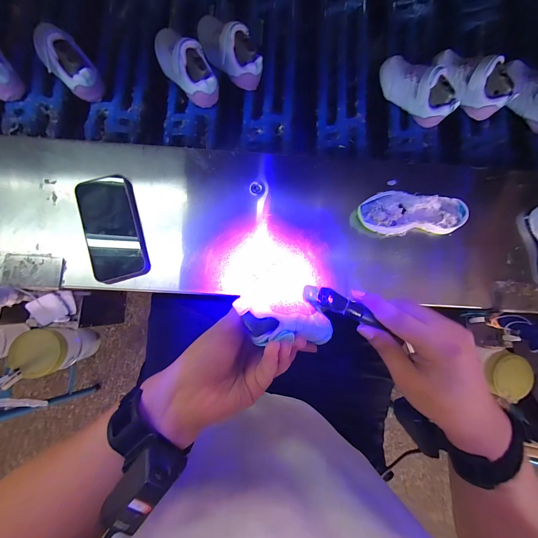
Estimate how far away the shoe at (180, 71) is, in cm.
45.5
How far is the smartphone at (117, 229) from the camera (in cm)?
40.5
